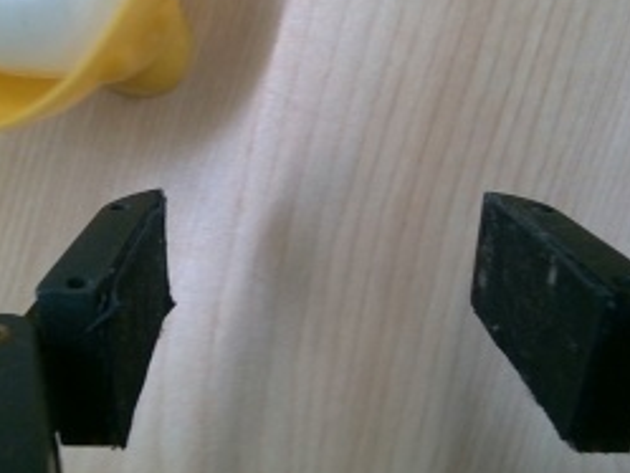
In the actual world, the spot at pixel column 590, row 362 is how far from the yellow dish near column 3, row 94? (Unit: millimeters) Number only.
115

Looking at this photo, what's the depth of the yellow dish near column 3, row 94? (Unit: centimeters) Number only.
10.8

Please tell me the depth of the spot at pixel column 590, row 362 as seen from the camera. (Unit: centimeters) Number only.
7.5

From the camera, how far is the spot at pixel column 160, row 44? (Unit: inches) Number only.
4.7

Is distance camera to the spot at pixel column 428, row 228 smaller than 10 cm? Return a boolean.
false

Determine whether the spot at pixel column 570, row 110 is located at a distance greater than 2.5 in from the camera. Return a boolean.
true

